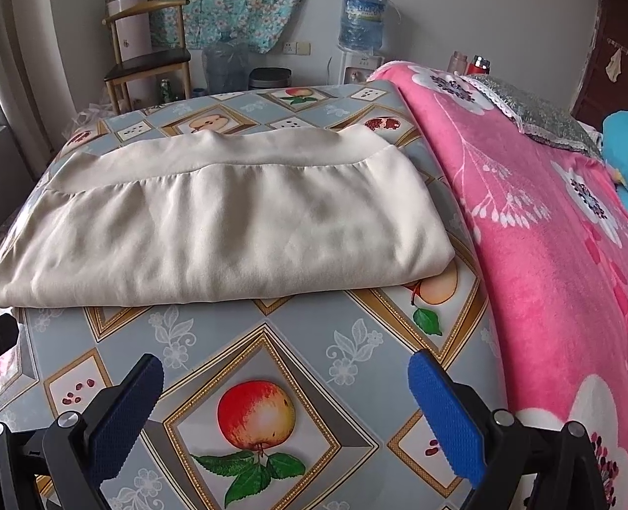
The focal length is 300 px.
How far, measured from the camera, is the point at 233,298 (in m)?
0.238

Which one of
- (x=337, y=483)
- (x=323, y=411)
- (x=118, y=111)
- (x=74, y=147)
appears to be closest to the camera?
(x=337, y=483)

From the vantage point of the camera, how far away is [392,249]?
26.5 centimetres

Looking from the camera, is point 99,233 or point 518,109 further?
point 518,109

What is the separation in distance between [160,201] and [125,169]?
0.099 meters

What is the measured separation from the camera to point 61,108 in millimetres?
1082

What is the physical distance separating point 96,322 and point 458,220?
0.394 meters

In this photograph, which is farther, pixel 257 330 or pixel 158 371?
pixel 257 330

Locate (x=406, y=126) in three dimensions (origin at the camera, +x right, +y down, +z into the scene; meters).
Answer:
(0.155, -0.212, 0.455)

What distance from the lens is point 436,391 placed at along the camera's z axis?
87 millimetres

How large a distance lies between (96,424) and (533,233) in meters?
0.428

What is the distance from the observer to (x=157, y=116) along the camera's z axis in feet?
1.604

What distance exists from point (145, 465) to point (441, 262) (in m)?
0.295

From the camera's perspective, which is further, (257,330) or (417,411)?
(257,330)

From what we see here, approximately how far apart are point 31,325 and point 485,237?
517mm

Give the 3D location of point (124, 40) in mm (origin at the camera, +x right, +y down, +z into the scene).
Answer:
(-1013, -1243, 1132)

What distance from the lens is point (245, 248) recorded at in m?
0.251

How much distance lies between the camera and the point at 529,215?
0.336 metres

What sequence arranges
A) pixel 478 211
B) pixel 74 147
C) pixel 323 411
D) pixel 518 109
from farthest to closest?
pixel 518 109
pixel 74 147
pixel 478 211
pixel 323 411

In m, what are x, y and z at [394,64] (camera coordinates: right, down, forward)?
(0.229, -0.517, 0.688)

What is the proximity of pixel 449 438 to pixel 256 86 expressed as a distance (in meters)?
1.743

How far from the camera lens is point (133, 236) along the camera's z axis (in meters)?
0.257

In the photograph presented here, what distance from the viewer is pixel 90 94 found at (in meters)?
1.186
